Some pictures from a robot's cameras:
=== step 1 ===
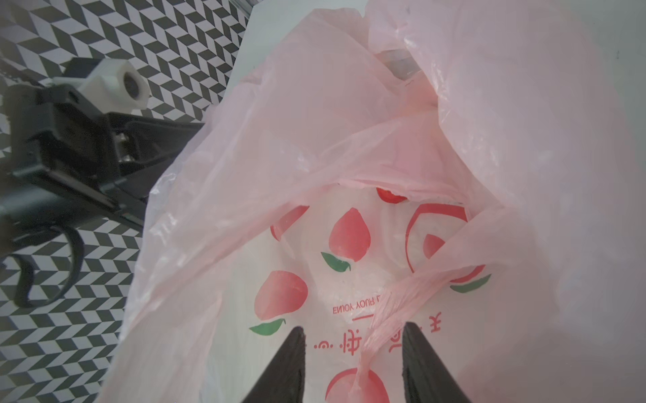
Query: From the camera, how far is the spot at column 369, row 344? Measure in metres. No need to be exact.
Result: 0.16 m.
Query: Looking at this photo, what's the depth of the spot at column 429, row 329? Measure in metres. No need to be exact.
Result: 0.16 m.
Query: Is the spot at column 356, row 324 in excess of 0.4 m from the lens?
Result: No.
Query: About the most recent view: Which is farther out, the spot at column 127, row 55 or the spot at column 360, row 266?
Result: The spot at column 127, row 55.
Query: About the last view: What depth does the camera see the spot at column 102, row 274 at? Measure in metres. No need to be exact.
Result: 0.46 m.
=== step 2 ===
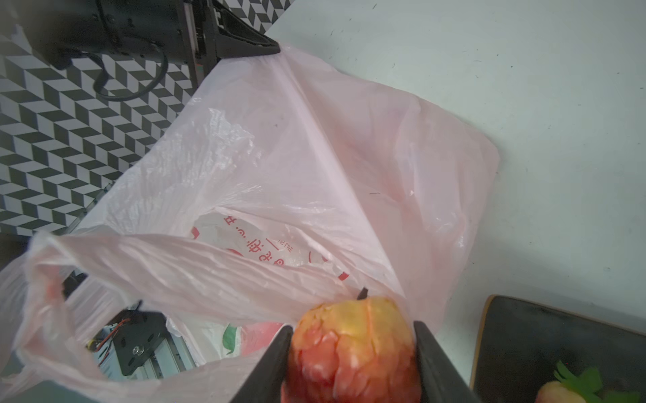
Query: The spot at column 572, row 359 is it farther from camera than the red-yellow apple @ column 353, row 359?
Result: Yes.
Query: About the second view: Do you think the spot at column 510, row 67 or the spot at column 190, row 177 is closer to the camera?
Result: The spot at column 190, row 177.
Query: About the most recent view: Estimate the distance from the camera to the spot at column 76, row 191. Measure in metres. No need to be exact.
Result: 0.47 m.
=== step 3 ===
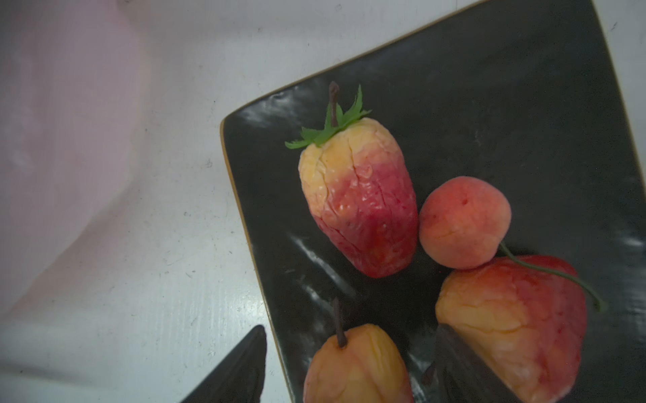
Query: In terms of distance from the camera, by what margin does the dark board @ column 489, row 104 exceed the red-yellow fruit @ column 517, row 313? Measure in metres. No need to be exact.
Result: 0.04 m.
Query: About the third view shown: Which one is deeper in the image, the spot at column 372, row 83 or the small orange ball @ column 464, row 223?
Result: The spot at column 372, row 83.
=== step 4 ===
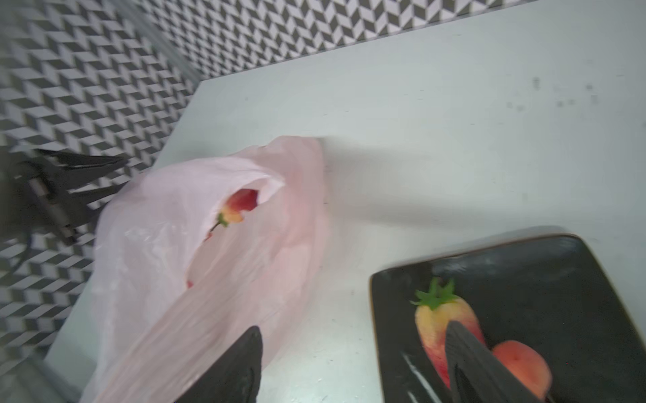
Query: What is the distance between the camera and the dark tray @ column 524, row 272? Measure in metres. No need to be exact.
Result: 0.21 m.
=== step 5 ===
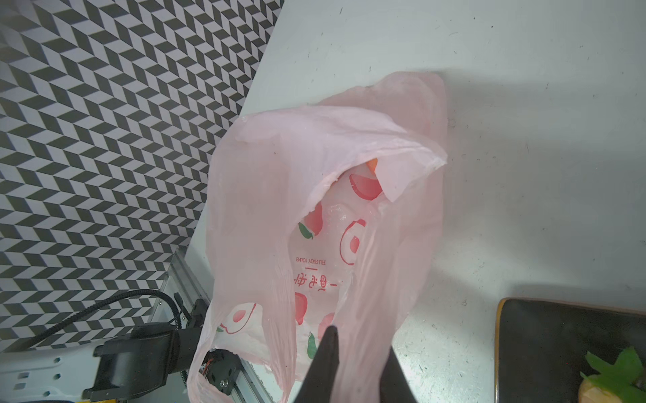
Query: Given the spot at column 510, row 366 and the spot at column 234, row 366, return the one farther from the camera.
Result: The spot at column 234, row 366.
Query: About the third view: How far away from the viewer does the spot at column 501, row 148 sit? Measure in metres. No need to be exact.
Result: 0.12 m.
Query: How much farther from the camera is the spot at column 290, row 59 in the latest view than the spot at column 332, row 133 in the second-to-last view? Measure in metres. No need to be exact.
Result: 0.09 m.
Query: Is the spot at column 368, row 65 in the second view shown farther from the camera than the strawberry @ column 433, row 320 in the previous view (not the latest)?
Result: Yes.
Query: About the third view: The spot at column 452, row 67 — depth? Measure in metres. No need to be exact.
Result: 0.13 m.
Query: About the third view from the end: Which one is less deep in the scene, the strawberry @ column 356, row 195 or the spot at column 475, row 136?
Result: The strawberry @ column 356, row 195.
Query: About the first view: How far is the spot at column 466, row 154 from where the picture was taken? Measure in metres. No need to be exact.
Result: 0.13 m.
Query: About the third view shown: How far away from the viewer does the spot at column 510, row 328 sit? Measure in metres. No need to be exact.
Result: 0.09 m.
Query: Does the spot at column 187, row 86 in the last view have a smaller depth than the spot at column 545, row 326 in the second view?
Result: No.
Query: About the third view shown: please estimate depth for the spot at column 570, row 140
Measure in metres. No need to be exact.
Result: 0.12 m.
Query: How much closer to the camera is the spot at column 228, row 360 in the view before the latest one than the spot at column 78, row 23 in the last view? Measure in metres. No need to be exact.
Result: 0.32 m.
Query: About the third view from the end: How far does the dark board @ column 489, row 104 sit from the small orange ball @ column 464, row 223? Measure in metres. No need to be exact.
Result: 0.07 m.
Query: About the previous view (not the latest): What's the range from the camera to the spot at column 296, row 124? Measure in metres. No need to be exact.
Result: 0.42 m.
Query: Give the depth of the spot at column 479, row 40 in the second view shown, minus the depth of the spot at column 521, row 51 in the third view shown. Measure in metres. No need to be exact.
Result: 0.19 m.
